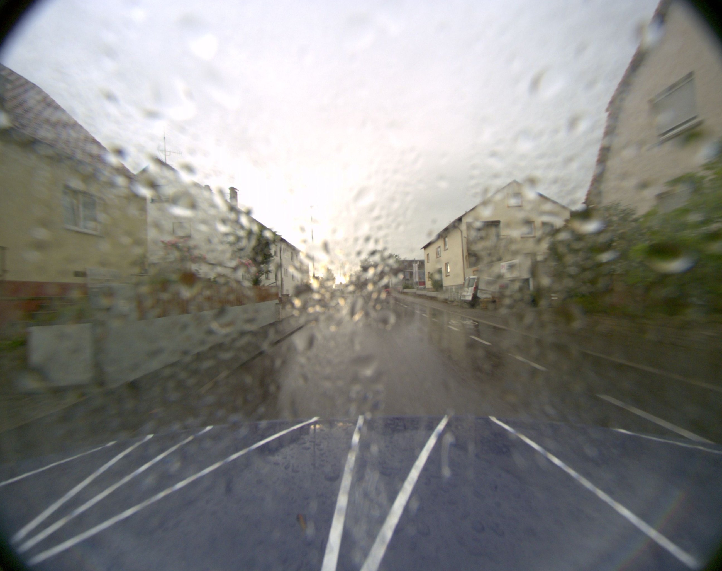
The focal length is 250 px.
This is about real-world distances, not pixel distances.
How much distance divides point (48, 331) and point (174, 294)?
1981 millimetres

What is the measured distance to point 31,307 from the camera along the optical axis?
5750 millimetres

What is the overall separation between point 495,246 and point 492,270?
5054 mm

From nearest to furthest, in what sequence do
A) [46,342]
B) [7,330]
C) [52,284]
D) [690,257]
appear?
[46,342]
[690,257]
[7,330]
[52,284]

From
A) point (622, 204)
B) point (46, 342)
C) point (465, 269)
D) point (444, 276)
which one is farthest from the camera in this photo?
point (444, 276)

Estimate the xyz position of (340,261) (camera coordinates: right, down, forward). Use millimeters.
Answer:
(-5100, -6257, 60161)

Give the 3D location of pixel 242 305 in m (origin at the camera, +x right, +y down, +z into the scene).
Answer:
(-4.04, 0.59, 8.51)

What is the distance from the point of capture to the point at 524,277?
562 inches

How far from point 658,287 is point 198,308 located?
1156 centimetres

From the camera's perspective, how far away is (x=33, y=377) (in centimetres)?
382

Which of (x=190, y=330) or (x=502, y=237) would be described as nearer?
(x=190, y=330)

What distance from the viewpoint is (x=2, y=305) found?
5.25 metres

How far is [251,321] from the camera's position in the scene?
896 cm

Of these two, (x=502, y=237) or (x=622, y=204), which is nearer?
(x=622, y=204)

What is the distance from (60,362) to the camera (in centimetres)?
381

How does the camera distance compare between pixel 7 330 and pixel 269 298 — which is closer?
pixel 7 330

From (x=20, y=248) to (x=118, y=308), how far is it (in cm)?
545

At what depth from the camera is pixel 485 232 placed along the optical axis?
79.0 ft

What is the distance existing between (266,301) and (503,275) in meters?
14.3

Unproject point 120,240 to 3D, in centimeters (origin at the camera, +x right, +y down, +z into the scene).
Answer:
(-869, -172, 909)

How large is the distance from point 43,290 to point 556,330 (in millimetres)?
14928

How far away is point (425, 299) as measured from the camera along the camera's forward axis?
24.1 m

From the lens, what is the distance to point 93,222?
8.52 m
